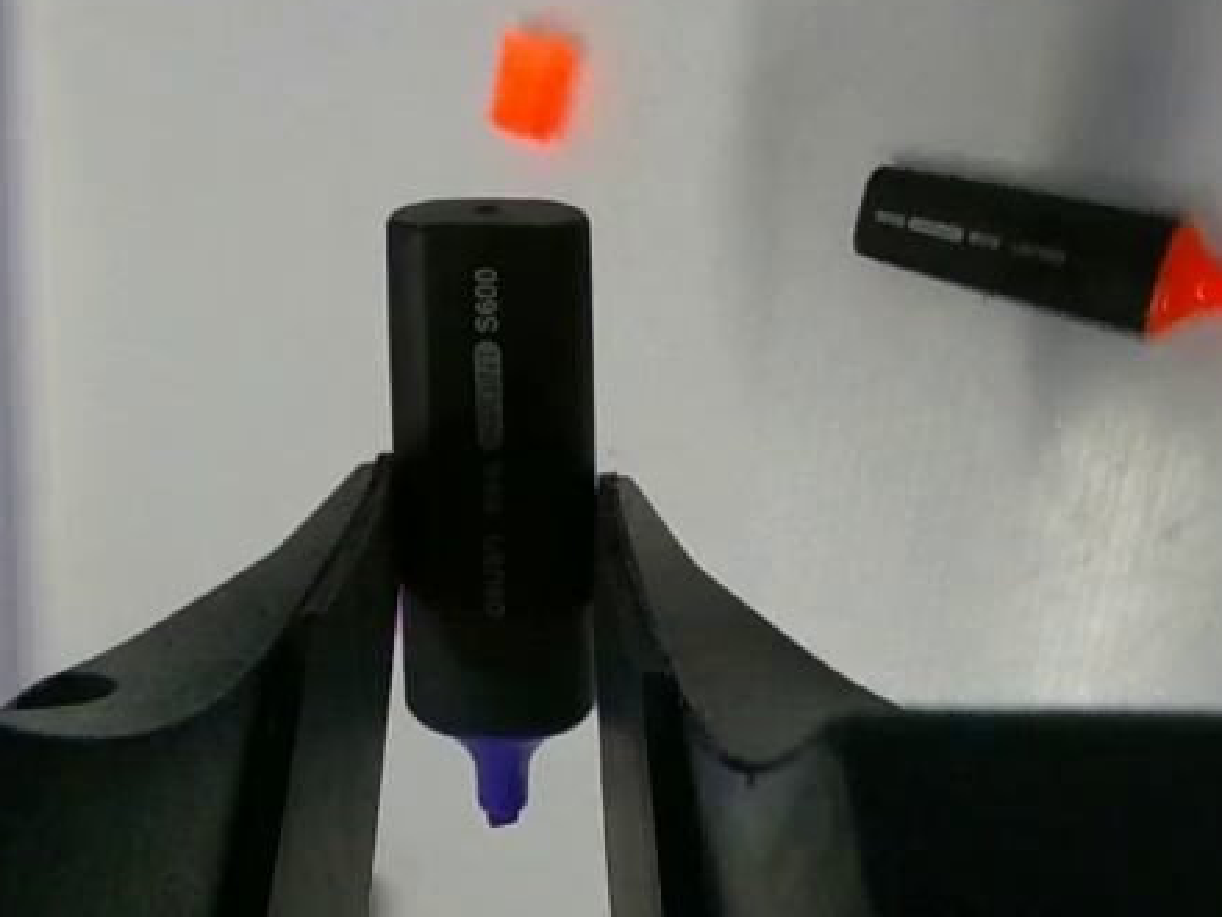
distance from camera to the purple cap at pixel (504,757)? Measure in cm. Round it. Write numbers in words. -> fourteen centimetres
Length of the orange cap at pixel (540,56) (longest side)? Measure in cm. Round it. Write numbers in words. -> four centimetres
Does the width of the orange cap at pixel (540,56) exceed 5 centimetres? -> no
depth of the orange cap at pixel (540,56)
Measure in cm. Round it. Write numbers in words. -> thirty-three centimetres
